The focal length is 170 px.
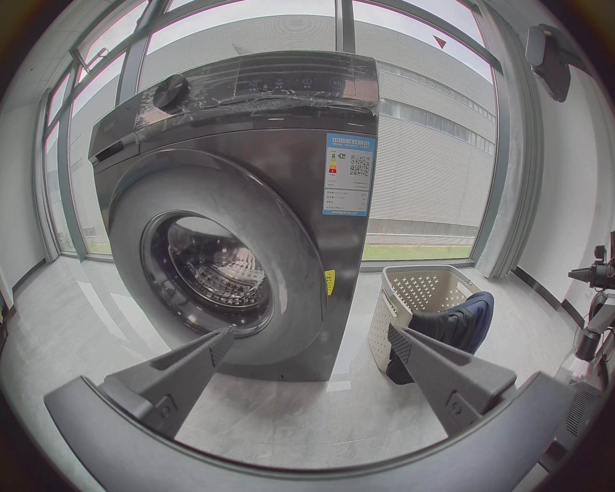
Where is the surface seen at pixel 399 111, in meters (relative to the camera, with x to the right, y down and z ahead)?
(0.568, -0.819, 0.762)

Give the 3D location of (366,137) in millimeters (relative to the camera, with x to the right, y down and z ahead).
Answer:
(79, -142, 188)

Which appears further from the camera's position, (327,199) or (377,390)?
(377,390)

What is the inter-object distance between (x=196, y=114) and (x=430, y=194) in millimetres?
1344

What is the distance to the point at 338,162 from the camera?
203 millimetres

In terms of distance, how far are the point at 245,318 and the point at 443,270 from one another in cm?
75.6

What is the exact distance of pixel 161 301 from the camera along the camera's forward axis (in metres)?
0.325

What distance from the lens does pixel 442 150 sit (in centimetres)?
85.7

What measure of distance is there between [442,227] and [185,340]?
1.685m

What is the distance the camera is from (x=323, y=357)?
40.4cm

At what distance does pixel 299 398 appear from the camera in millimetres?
441

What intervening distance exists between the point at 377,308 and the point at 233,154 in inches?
25.53

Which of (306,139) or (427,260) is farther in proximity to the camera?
(427,260)

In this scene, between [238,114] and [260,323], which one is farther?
[260,323]

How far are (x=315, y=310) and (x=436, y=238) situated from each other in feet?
4.532

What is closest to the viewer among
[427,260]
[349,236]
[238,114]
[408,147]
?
[238,114]

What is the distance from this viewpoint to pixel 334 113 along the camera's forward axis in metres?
0.173

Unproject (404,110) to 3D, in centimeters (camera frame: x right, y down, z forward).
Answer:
(60.0, -83.7, 75.3)

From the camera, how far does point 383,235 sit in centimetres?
112.5

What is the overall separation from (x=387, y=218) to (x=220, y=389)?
127.9 cm

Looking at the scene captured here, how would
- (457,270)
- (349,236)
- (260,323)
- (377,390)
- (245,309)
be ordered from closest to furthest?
(349,236) → (260,323) → (245,309) → (377,390) → (457,270)

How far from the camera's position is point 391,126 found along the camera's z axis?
31.82 inches

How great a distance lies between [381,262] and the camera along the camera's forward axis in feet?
3.887
